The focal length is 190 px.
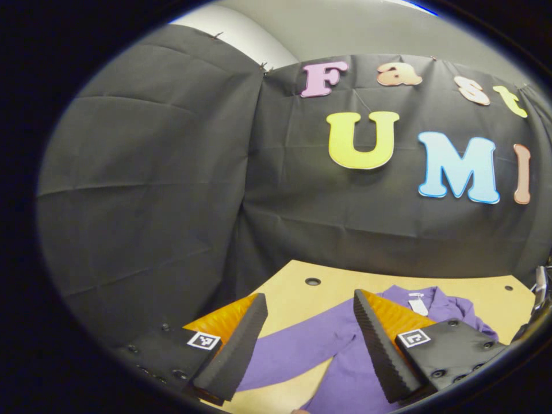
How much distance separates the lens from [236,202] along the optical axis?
44.78 inches

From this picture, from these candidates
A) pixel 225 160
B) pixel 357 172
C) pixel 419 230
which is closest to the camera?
pixel 419 230

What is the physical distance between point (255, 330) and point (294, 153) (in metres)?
0.978

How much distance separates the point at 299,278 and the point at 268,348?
402mm

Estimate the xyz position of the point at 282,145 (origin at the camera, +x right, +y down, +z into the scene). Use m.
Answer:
(0.028, -0.411, 1.025)

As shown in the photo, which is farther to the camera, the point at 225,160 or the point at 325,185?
the point at 225,160

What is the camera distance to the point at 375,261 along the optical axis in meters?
0.708

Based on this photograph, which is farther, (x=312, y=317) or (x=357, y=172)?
(x=357, y=172)

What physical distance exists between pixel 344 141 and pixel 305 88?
56.5 cm

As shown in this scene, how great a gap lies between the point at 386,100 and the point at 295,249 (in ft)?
3.442

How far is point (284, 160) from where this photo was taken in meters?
1.009

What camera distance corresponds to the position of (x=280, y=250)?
100.3 centimetres

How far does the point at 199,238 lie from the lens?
3.097 feet

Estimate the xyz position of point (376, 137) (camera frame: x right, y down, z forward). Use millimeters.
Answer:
(466, -389, 724)

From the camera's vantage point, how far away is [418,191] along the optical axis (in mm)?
607

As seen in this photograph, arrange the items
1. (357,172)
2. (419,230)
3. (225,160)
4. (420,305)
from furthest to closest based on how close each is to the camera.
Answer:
(225,160)
(357,172)
(419,230)
(420,305)

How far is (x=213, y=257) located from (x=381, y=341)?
1088 millimetres

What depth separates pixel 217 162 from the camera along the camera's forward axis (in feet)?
3.285

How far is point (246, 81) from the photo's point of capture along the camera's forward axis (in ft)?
3.604

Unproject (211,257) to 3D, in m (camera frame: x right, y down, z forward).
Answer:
(-0.393, 0.333, 1.009)

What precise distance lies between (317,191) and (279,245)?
0.394 meters

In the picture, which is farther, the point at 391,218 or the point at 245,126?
the point at 245,126

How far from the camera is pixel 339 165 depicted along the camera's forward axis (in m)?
0.824
